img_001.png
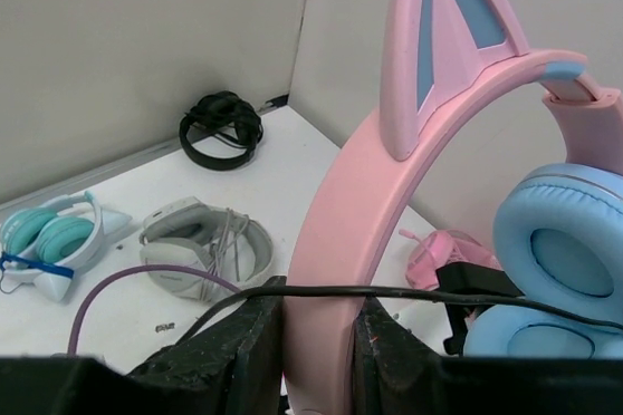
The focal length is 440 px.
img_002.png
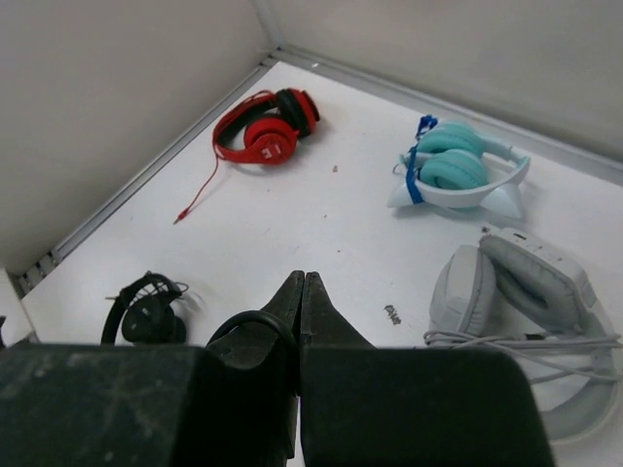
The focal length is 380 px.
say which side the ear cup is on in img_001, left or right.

Left.

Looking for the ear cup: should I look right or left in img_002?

Right.

